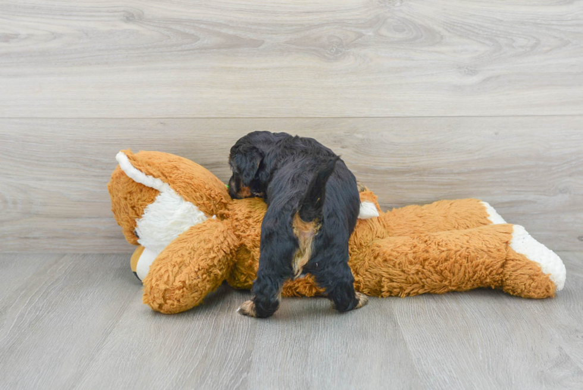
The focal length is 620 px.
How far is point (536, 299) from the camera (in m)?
0.959
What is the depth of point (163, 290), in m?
0.897
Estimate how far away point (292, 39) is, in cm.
108.6
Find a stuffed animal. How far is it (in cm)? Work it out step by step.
Location: (379, 239)
Edge pixels: (118, 221), (564, 268)
Span in the image = √((564 - 118)² + (268 - 221)²) = 448 px
Physical span ≈ 70.0 cm
Depth = focal length × physical span / span in the image = 620 × 70.0 / 448 = 96.9 cm
